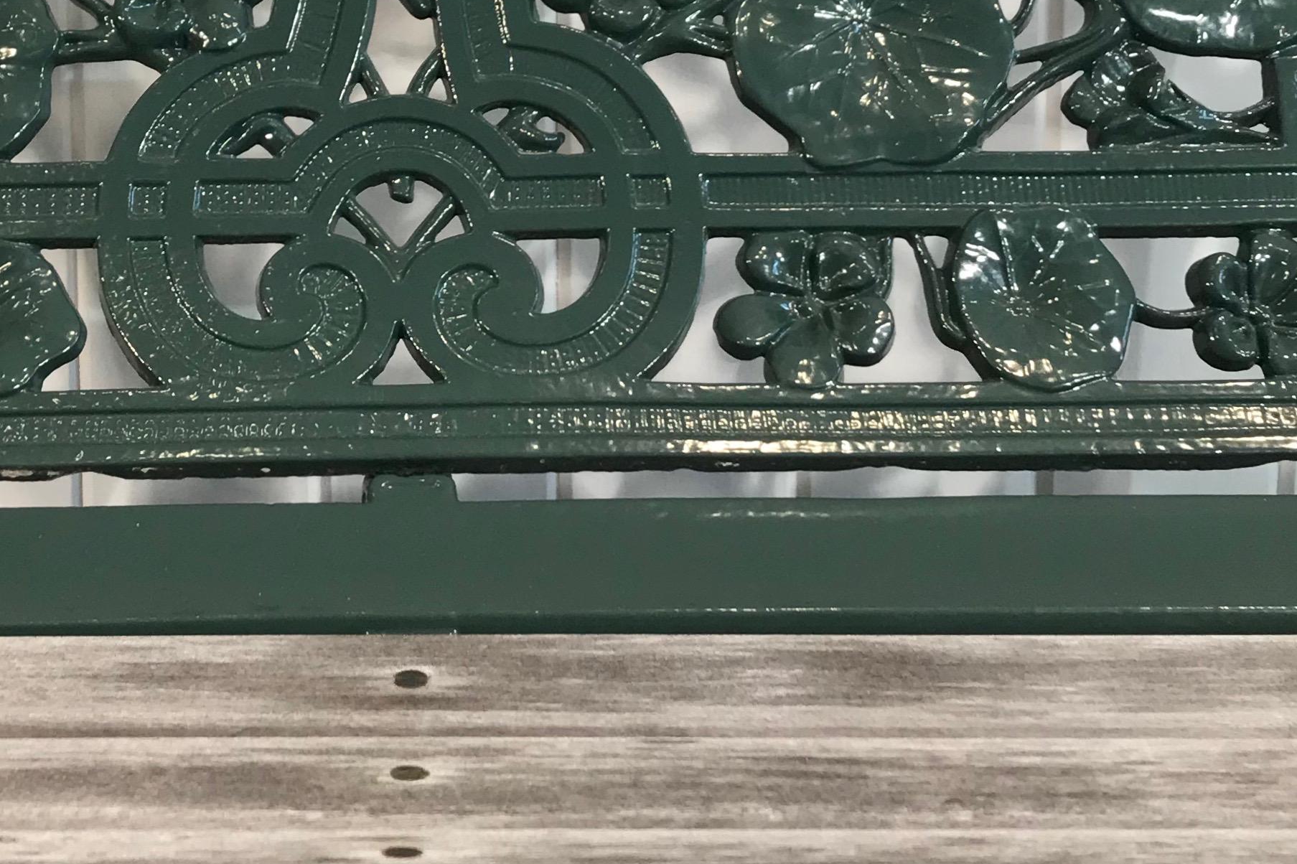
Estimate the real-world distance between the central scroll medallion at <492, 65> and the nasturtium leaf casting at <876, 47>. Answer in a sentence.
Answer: The central scroll medallion at <492, 65> and the nasturtium leaf casting at <876, 47> are 12.6cm apart.
